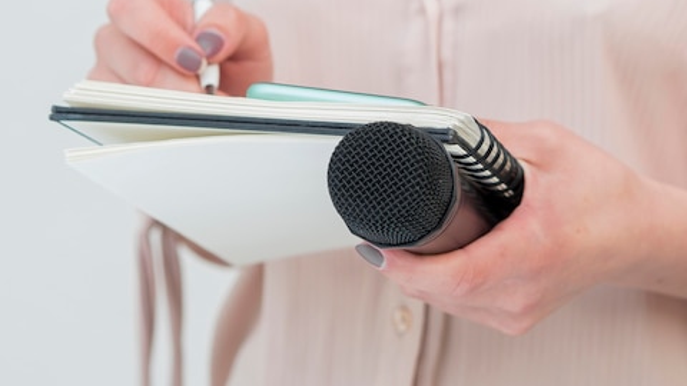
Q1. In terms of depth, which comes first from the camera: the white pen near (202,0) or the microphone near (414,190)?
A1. The closer one is the microphone.

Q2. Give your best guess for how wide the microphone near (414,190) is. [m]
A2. Around 0.042 m, I'd say.

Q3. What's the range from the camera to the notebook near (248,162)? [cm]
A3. About 70.8 cm.

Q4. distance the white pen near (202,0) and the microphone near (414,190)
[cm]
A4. I'd say 30.4 cm.

